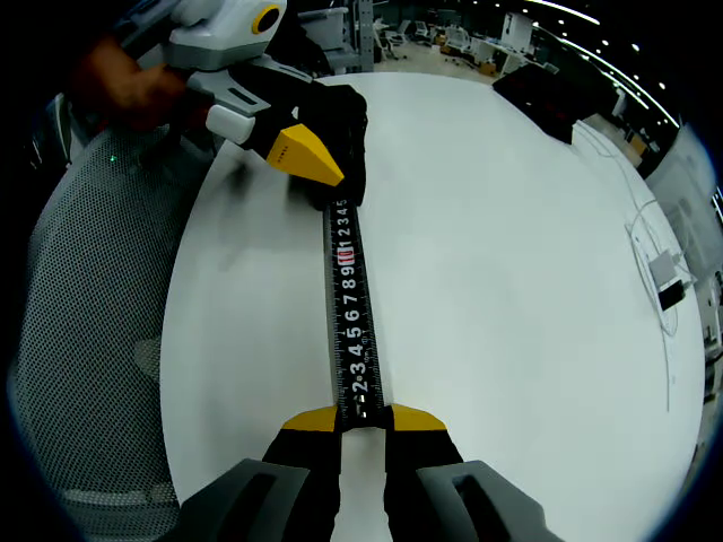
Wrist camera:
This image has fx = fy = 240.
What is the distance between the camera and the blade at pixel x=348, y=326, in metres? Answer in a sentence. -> The depth is 0.123m.
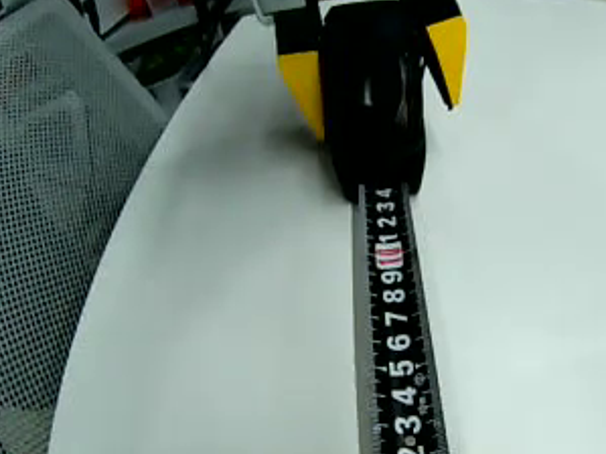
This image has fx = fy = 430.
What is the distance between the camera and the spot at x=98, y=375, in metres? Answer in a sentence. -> The depth is 0.173m.
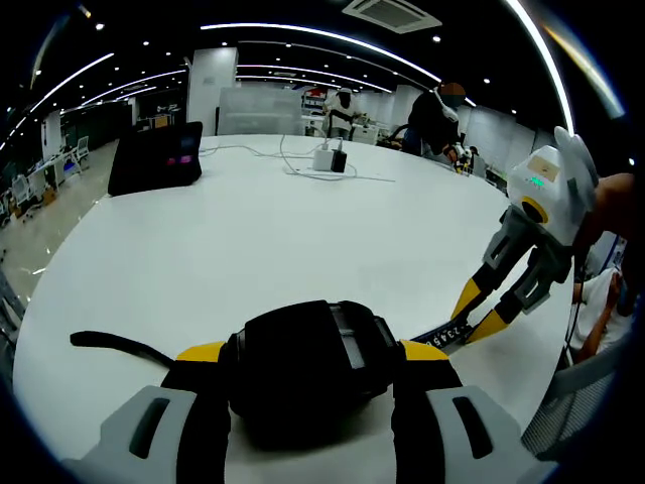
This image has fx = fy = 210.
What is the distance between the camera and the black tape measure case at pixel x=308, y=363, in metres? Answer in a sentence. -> The depth is 0.073m.
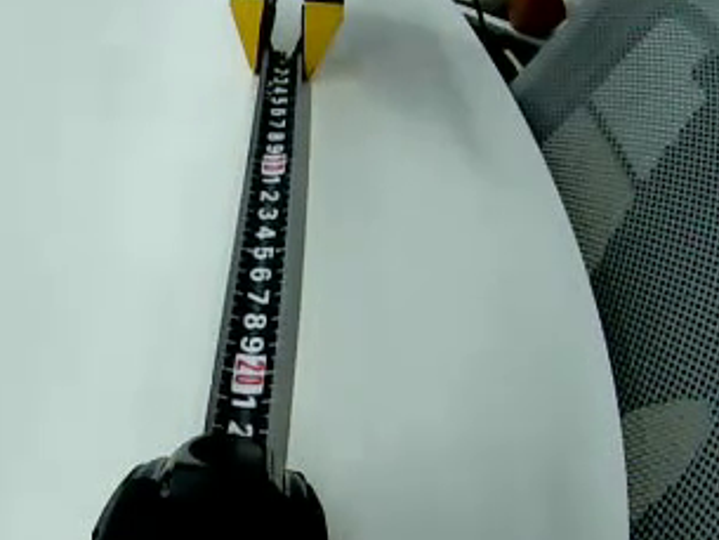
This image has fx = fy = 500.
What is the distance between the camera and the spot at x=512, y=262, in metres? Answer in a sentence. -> The depth is 0.232m.
